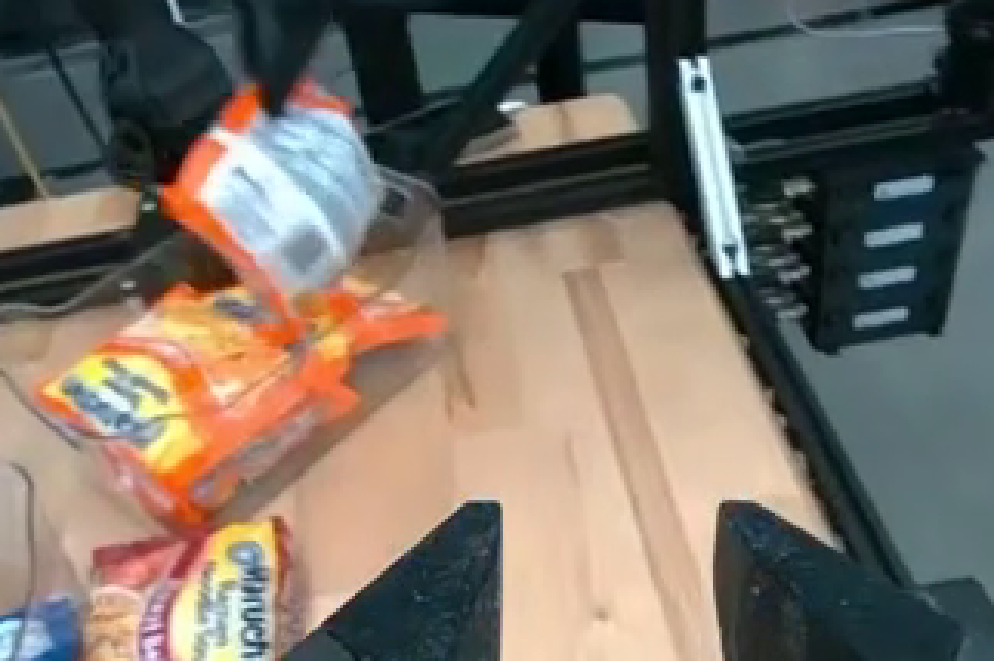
lateral delta fingertips to the packet at (189,619)
[cm] 16.9 cm to the left.
What is the forward (approach-axis) distance from the jaw tips to the packet at (189,619) (cm)? Around 31.8 cm.
vertical distance from gripper axis to the packet at (189,619) (gripper frame) (cm)? 22.7 cm down.
